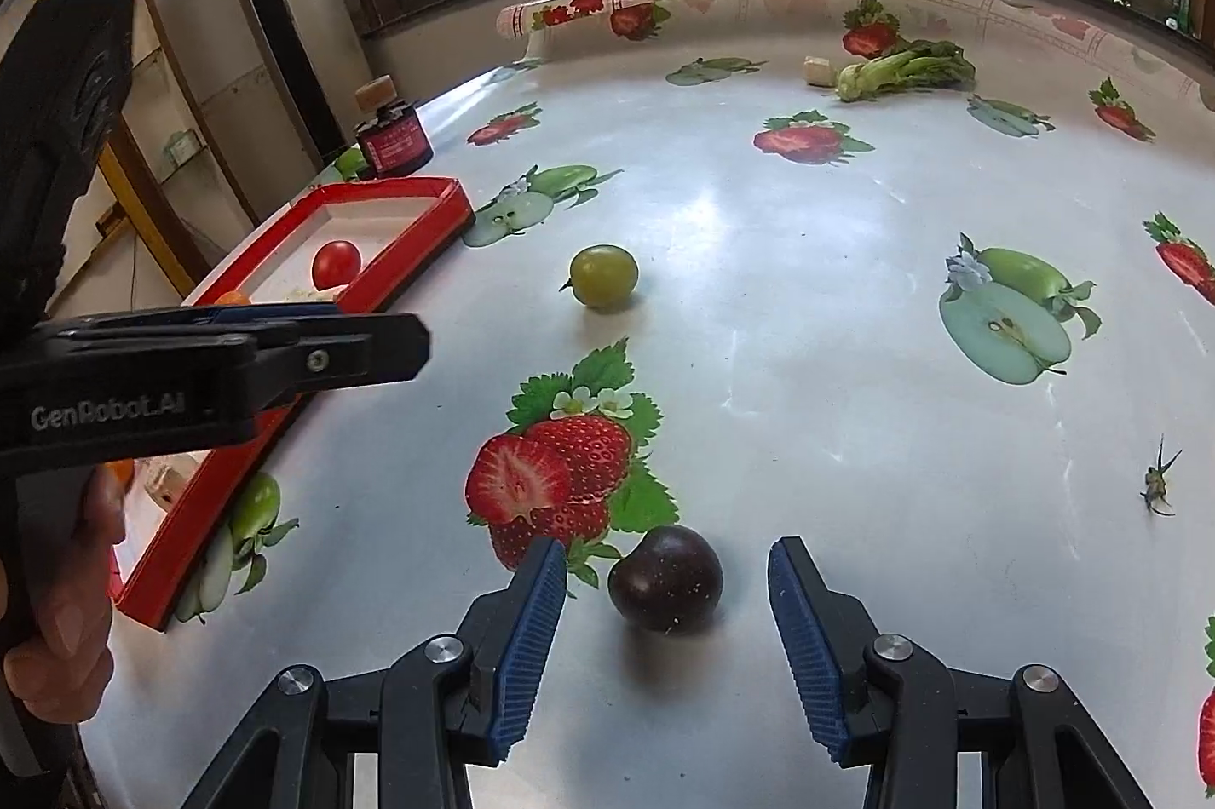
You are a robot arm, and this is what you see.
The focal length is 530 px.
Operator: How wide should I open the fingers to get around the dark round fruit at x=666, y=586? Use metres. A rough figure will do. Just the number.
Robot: 0.03
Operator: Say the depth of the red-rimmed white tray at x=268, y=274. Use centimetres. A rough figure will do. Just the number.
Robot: 32
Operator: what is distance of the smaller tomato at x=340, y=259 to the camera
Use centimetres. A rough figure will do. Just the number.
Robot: 25
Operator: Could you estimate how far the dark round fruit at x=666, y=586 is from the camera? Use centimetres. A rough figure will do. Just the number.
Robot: 12
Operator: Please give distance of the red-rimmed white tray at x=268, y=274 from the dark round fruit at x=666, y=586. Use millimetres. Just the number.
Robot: 407
